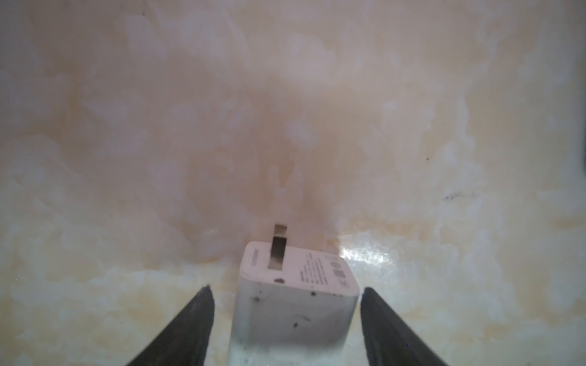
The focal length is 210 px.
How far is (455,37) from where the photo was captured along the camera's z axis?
0.10 metres

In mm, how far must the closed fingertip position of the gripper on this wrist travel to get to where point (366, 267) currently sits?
54

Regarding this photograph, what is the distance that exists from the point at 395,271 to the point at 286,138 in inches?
3.77

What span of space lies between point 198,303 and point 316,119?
0.302ft

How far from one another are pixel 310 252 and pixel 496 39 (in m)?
0.13

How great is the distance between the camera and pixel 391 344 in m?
0.07

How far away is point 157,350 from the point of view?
2.40 inches

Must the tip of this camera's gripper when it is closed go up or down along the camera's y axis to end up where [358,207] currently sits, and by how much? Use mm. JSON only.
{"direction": "up", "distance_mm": 39}

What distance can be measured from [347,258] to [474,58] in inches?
4.40

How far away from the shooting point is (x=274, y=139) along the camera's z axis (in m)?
0.10

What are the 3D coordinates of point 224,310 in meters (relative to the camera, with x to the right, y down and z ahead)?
(-0.036, 0.072, 0.123)

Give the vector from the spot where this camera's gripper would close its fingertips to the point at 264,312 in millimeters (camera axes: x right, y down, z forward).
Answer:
(-8, 1, -7)

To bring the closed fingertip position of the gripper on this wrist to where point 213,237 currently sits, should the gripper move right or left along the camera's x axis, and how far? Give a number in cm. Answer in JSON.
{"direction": "left", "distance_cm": 3.9}

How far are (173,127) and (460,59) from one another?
0.464 feet

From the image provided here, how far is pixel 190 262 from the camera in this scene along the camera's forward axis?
0.12m

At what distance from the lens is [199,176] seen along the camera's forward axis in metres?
0.11

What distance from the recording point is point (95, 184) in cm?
10.6

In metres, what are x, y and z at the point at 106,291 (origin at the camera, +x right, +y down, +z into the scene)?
(-0.103, 0.059, 0.119)

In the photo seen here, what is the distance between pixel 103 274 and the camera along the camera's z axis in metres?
0.12

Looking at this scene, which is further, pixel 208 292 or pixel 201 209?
pixel 201 209

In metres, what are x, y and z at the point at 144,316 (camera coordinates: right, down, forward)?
(-0.084, 0.075, 0.123)

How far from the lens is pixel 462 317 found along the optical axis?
0.13m

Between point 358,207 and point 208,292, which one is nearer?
point 208,292

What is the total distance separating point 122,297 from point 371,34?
18.7 centimetres
